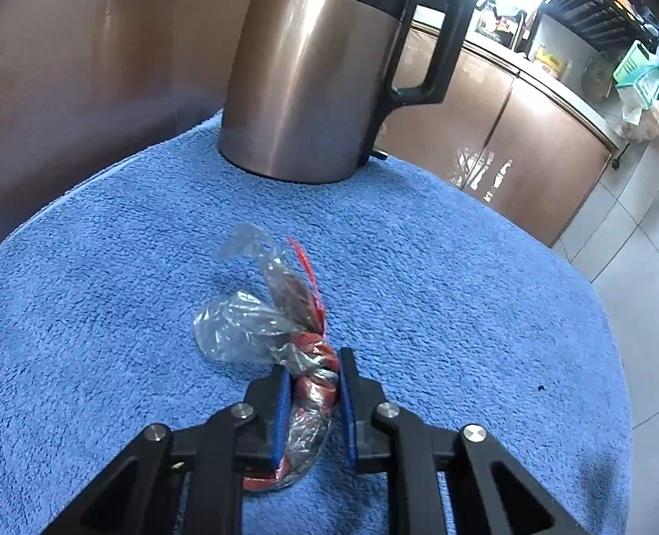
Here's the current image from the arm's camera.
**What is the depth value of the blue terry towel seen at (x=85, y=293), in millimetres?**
The depth is 114 mm.

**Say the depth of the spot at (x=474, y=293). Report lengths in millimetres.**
It's 193 mm away.

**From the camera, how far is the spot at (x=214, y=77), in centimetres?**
Around 30.7 cm.

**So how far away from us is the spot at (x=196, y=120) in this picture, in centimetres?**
It's 32.9 cm away.

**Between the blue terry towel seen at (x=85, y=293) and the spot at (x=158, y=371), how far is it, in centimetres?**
Roughly 6.8 cm in a straight line.

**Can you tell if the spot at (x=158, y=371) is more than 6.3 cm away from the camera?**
yes

